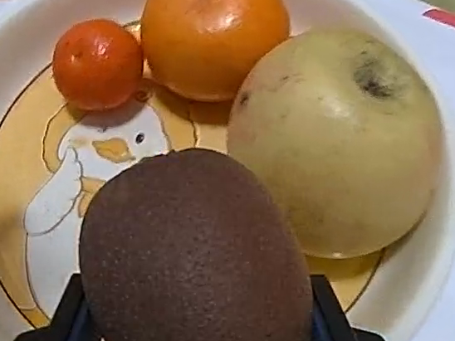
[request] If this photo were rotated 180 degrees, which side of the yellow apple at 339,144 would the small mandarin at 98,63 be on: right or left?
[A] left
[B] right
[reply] [B] right
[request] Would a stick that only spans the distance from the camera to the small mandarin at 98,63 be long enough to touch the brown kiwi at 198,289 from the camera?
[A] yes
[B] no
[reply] [A] yes
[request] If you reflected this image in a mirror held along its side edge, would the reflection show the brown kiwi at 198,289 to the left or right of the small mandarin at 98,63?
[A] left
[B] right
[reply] [A] left
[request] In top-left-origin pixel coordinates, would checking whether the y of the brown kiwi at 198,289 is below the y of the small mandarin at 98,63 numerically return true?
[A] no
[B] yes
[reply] [A] no
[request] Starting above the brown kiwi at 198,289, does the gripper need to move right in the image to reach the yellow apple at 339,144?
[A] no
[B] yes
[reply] [B] yes
